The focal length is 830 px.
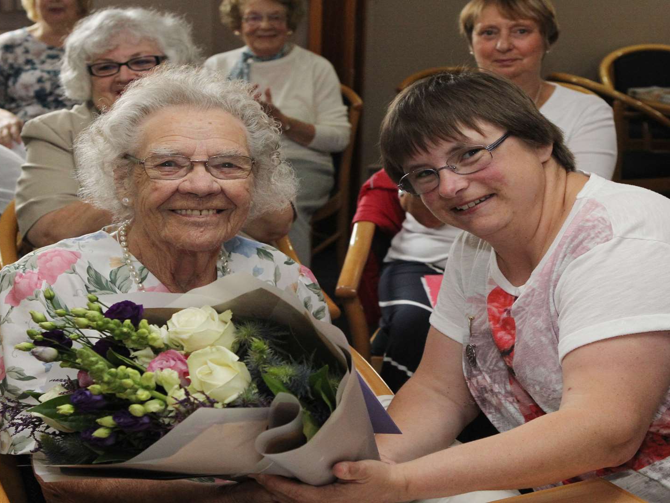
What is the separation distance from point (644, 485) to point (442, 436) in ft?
1.09

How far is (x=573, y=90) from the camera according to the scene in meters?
2.67

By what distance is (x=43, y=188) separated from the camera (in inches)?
78.8

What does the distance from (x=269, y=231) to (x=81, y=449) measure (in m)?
1.14

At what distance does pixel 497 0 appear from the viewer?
2677mm

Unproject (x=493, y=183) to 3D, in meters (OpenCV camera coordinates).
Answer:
(0.24, -0.10, 1.27)

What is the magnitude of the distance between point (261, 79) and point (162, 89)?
2.13 metres

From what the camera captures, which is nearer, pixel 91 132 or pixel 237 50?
pixel 91 132

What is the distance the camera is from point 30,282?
1.34m

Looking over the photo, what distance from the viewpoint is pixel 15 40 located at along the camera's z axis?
124 inches

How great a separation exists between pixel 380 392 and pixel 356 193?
3.22 metres

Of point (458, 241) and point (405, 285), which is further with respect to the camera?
point (405, 285)

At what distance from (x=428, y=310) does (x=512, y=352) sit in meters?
0.94

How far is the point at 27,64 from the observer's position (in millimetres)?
3142

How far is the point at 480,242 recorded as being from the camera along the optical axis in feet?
4.85

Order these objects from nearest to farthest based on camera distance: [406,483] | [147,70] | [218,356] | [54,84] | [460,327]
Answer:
[218,356] < [406,483] < [460,327] < [147,70] < [54,84]

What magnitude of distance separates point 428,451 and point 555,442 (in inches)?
14.2

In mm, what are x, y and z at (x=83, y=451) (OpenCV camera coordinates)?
(-280, 222, 921)

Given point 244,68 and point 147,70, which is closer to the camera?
point 147,70

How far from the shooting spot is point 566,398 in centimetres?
110

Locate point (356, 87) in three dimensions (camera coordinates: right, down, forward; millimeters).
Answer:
(113, -873, 4418)

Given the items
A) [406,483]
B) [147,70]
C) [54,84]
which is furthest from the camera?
[54,84]

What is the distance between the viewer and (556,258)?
4.01ft
